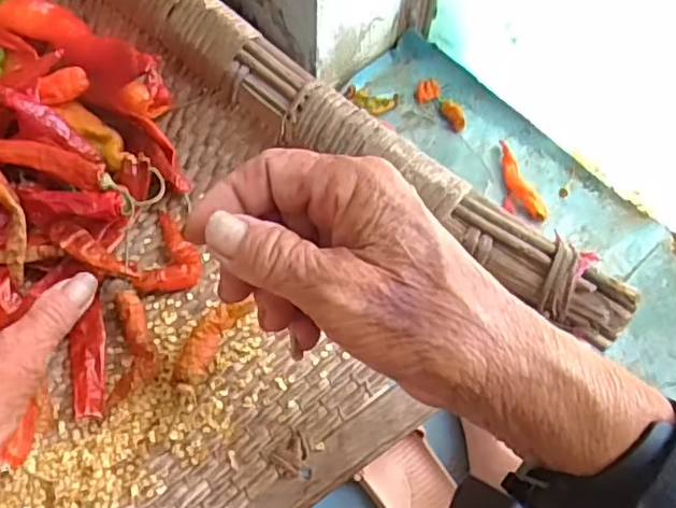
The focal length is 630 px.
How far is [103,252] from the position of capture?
13.43 inches

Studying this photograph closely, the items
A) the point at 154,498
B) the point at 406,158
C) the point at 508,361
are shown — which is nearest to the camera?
the point at 508,361

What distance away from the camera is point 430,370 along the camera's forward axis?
0.194 meters

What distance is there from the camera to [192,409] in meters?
0.317

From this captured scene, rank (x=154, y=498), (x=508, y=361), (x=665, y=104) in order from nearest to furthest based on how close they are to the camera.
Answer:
1. (x=508, y=361)
2. (x=154, y=498)
3. (x=665, y=104)

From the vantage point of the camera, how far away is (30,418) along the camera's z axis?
305mm

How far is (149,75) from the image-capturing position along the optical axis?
1.146 ft

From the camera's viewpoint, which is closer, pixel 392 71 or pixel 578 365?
pixel 578 365

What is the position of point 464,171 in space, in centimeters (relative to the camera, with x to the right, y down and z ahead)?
(18.6, -12.1, 93.0)

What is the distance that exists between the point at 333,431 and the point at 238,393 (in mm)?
54

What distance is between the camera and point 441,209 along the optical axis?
12.90 inches

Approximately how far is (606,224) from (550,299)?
63.4 cm

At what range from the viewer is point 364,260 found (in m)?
0.202

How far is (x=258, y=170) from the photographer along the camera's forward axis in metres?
0.226

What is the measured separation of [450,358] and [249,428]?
150mm

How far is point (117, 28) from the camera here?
40.5cm

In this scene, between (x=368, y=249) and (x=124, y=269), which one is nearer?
(x=368, y=249)

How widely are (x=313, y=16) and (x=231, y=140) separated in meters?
0.491

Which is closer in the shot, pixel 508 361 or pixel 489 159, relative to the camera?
pixel 508 361

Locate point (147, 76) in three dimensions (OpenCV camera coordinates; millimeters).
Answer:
(-107, -100, 350)

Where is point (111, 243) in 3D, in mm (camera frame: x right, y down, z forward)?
(-129, -6, 351)

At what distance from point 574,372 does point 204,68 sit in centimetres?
27.9

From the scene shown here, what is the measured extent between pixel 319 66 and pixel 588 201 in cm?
42.6
